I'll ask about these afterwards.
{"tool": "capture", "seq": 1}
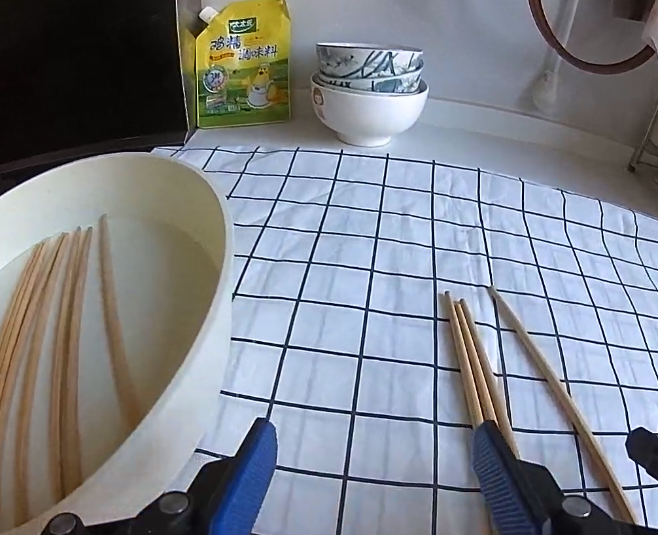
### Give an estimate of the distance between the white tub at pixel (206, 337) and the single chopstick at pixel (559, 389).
They're about 21.4 centimeters apart.

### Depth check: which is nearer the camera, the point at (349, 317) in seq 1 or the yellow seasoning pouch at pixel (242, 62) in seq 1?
It's the point at (349, 317) in seq 1.

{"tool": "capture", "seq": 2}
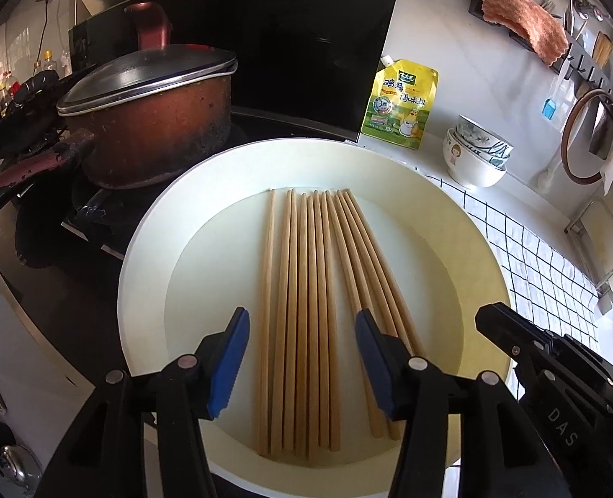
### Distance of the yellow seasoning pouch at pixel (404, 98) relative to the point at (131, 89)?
I'd say 45.8 centimeters.

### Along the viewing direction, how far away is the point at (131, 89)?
Its depth is about 12.3 centimeters.

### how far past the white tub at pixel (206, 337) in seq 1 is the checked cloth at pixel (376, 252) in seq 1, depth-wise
Close to 16.2 centimeters.

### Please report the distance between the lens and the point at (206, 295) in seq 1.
The point at (206, 295) in seq 1 sits about 24.7 centimeters away.

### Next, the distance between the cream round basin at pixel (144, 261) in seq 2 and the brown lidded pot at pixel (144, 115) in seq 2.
Close to 11.0 centimeters.

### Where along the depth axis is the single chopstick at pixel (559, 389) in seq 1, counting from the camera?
I'd estimate 21.8 centimeters.

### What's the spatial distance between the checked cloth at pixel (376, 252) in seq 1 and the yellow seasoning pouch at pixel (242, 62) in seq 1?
roughly 34.2 centimeters

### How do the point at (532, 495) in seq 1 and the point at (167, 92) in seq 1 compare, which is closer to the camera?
The point at (532, 495) in seq 1 is the nearer one.

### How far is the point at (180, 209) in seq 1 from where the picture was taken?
I'd estimate 28.1 centimeters.

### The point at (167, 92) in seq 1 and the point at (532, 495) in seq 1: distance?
Just about 52.8 centimeters.

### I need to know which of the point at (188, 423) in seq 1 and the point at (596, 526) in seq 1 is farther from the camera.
The point at (188, 423) in seq 1, I'd say.

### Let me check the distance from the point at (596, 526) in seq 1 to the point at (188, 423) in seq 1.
Just about 15.7 centimeters.

